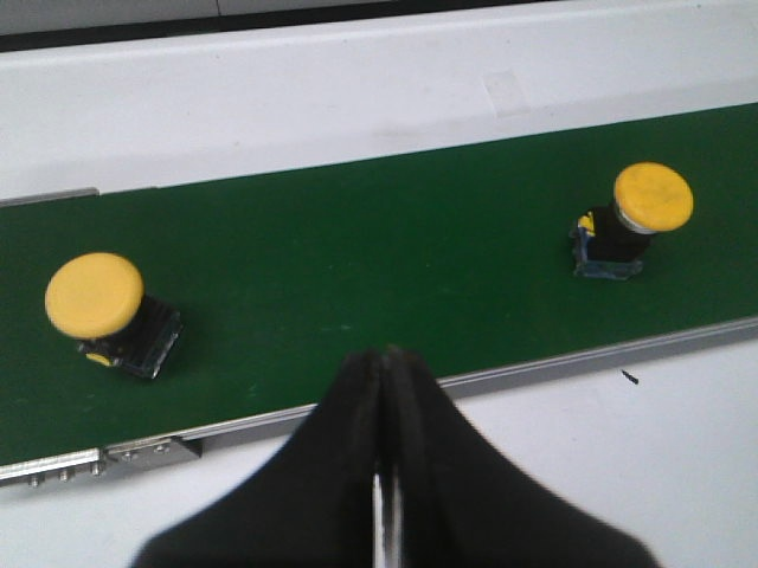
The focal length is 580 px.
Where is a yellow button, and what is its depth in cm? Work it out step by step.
Location: (92, 296)
Edges: (94, 253), (94, 337)
Size in pixels = 337 - 253 = 84 px
True size ≈ 3.7 cm
Depth = focal length × true size / size in pixels = 580 × 3.7 / 84 = 25.5 cm
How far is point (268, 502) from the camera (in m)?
0.06
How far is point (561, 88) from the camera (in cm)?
50.5
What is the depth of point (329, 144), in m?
0.46
